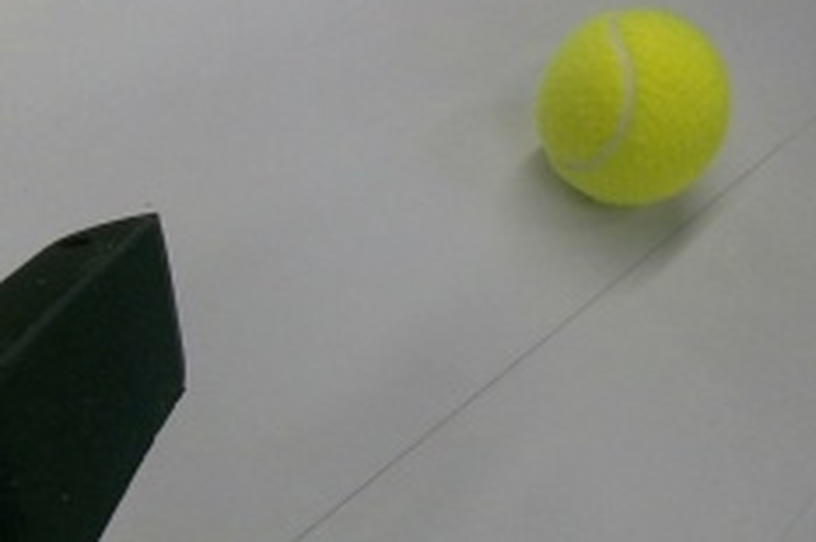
Query: Before the grasp: does the yellow-green tennis ball fit within a 100 mm grip aperture?
Result: Yep
Query: Depth reading at the yellow-green tennis ball? Report lengths in mm. A rough figure will do.
Result: 237 mm
